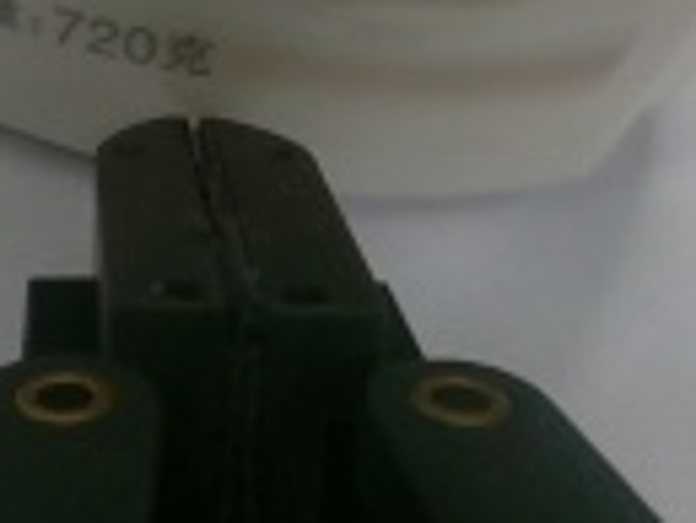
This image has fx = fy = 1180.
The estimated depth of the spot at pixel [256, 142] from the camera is 3.9in.
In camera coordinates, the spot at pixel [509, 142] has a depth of 4.4in.
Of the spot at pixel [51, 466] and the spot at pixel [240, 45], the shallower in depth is the spot at pixel [51, 466].
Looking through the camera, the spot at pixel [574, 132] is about 4.7in away.
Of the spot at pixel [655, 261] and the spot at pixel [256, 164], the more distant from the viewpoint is the spot at pixel [655, 261].
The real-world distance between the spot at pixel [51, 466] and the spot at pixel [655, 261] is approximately 3.2in.
